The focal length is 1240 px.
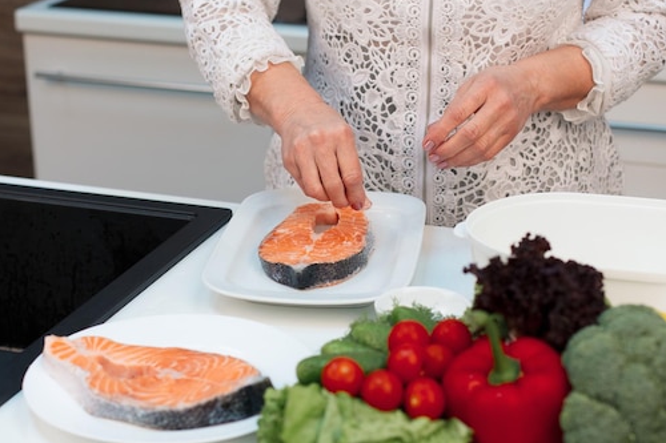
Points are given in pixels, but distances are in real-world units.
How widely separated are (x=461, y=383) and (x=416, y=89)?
2.32ft

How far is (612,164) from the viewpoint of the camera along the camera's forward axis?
174 cm

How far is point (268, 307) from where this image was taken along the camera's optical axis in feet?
4.35

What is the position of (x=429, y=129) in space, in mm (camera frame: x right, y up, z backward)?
(108, 103, -1388)

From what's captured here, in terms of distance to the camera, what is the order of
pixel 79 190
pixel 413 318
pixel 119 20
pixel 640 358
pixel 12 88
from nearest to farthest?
pixel 640 358 < pixel 413 318 < pixel 79 190 < pixel 119 20 < pixel 12 88

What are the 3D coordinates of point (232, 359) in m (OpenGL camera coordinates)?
(-0.09, -0.12, -1.10)

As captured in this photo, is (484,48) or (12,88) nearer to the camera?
(484,48)

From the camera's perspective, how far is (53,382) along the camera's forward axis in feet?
3.64

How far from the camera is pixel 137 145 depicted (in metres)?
2.62

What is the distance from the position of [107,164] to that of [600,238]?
155 centimetres

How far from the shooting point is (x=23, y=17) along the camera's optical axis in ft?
8.28

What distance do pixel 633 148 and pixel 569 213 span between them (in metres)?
1.05

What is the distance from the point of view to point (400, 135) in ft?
5.31

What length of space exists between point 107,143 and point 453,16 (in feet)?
4.12

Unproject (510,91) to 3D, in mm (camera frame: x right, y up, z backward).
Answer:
(205, 151, -1426)

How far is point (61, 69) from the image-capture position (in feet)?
8.43

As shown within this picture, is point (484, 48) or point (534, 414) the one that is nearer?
point (534, 414)

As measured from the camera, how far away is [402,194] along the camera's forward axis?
1.56m

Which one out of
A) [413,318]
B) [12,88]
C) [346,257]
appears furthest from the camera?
[12,88]

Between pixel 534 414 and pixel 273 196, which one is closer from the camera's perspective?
pixel 534 414

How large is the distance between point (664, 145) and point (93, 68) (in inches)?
45.1

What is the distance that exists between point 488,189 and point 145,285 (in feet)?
1.66

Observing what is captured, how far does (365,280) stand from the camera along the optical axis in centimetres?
135
